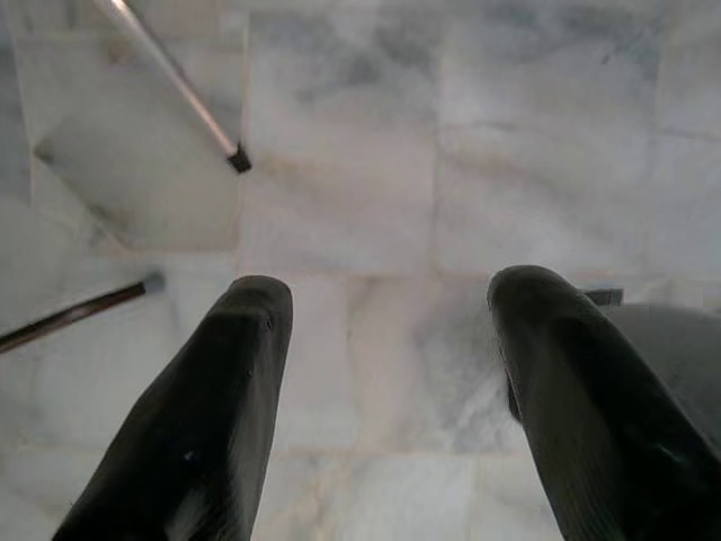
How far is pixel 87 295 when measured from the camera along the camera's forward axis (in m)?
0.679

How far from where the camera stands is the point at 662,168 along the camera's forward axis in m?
0.598

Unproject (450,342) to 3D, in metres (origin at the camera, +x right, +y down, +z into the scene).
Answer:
(0.117, 0.097, 0.627)

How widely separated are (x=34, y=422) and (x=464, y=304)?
0.702 metres

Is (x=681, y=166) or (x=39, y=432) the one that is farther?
(x=39, y=432)

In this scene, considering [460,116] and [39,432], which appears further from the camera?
[39,432]

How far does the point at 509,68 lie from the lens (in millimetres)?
608

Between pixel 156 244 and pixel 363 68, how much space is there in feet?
1.264

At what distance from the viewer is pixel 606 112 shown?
0.601m

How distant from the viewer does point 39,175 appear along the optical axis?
0.686 m

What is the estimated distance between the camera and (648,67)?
594 mm

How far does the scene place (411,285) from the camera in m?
0.628

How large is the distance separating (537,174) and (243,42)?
445 mm

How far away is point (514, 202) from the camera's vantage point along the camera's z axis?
61.4cm

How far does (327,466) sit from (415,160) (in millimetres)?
445

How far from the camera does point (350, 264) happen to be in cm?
63.4

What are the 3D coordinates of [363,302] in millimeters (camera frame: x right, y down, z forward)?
(-2, 43, 634)

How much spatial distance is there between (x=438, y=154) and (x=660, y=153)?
0.291m

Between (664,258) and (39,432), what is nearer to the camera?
(664,258)

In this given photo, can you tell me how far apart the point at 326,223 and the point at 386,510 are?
0.412 metres

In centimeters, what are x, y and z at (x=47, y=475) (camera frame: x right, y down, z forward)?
(-51.5, 33.0, 73.8)
